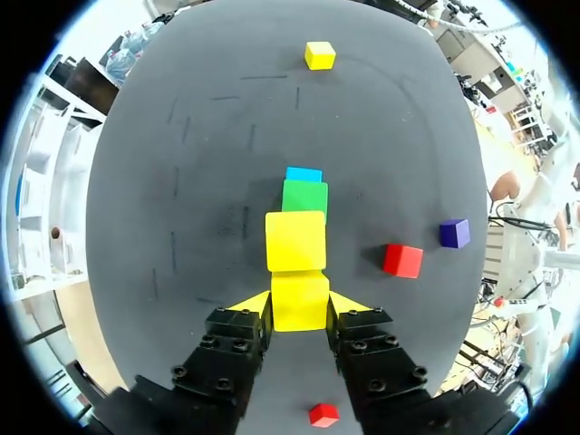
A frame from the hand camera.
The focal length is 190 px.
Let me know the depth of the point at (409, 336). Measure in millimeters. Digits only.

191

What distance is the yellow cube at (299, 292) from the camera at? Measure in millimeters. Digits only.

94

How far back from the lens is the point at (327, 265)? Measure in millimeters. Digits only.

186

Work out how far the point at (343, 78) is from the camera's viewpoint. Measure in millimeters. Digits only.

195

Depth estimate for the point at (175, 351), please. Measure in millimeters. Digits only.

169

